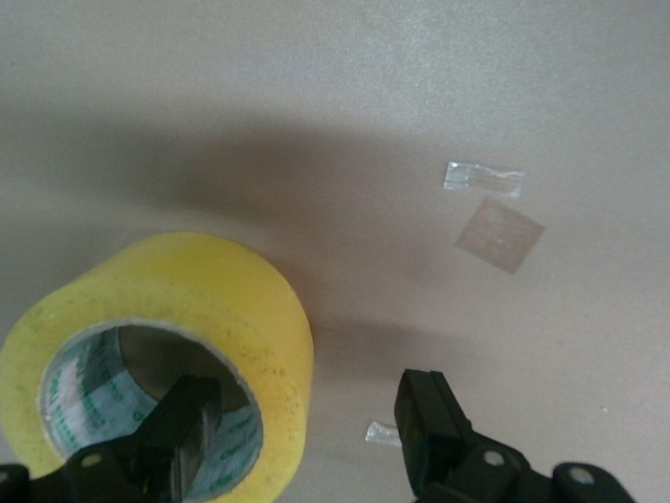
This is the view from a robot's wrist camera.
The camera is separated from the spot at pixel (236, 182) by 162 mm.
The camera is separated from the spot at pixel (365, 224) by 167 mm.
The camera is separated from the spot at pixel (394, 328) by 182 mm.
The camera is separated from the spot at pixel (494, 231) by 167 mm.
